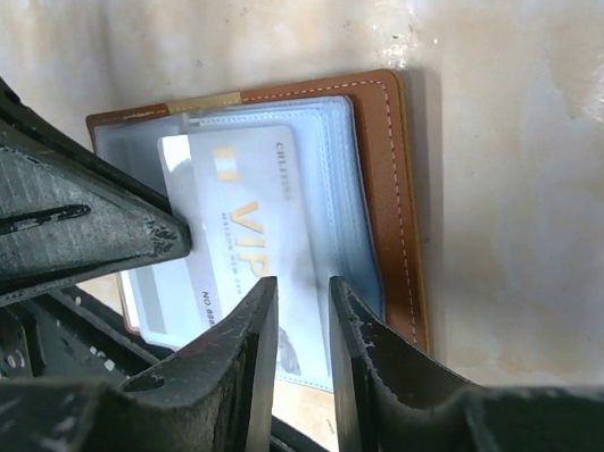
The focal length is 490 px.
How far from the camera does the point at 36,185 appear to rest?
16.3 cm

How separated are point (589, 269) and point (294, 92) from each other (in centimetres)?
9.2

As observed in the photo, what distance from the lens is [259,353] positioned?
0.342 feet

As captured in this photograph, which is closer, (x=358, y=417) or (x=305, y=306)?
(x=358, y=417)

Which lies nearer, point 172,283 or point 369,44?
point 369,44

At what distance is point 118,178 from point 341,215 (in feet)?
0.276

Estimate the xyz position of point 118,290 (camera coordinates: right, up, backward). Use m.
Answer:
(-0.094, -0.033, -0.257)

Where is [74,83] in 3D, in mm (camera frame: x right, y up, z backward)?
(-110, 69, -239)

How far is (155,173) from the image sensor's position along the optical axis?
191mm

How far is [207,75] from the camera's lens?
0.176 metres

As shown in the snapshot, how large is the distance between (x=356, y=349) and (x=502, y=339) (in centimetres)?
5.5

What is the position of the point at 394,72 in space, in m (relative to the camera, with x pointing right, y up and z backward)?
(0.024, 0.040, -0.125)

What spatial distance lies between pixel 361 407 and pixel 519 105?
0.246 feet

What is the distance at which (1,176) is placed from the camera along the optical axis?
16.1cm

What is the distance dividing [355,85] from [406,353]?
0.075 meters

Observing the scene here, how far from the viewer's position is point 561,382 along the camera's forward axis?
11.9 centimetres

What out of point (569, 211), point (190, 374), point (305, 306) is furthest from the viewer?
point (305, 306)

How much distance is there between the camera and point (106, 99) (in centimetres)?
22.3

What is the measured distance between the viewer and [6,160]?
0.160 meters

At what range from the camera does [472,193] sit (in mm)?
122

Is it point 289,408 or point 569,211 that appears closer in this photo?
point 569,211

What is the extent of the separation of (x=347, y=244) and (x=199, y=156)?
0.062m

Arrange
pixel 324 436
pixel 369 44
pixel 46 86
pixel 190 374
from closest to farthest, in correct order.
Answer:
pixel 190 374 → pixel 369 44 → pixel 324 436 → pixel 46 86
